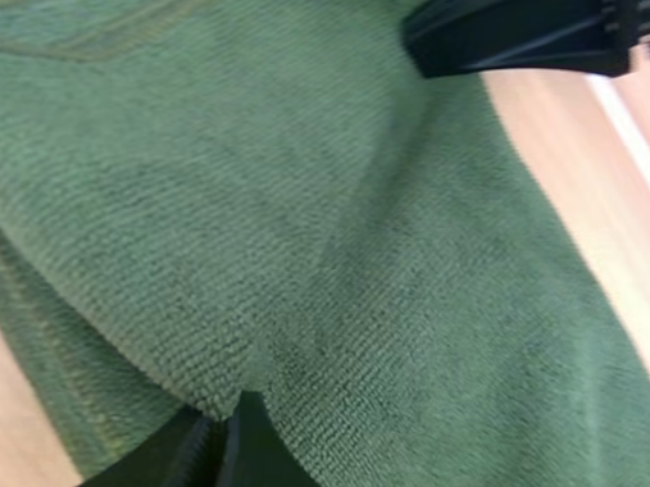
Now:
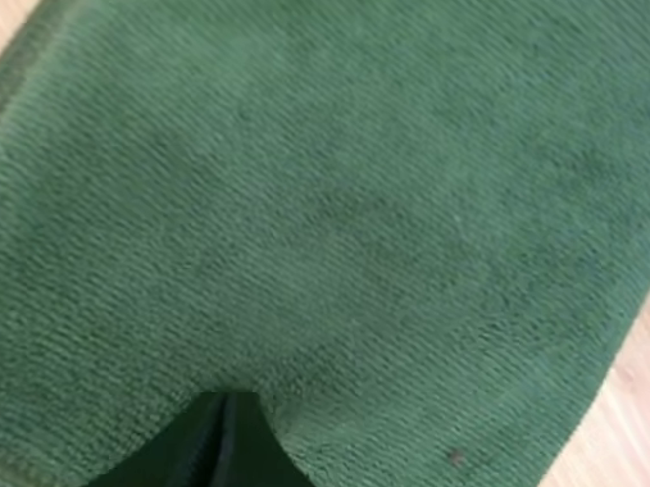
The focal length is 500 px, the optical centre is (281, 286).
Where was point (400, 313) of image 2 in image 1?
out of view
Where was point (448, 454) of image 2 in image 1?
out of view
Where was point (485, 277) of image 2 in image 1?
out of view
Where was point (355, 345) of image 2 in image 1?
out of view
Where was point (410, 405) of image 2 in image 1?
out of view
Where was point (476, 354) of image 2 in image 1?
out of view
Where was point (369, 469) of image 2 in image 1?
out of view
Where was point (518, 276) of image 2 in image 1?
out of view
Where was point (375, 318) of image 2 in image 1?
out of view
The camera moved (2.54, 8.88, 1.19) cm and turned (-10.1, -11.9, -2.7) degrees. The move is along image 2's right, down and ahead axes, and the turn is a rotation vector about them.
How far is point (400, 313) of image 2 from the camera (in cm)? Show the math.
Match in image 1: out of view, so can't triangulate
Estimated depth ~ 13.2 cm
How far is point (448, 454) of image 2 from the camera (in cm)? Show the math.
Match in image 1: out of view, so can't triangulate
Estimated depth ~ 13.1 cm
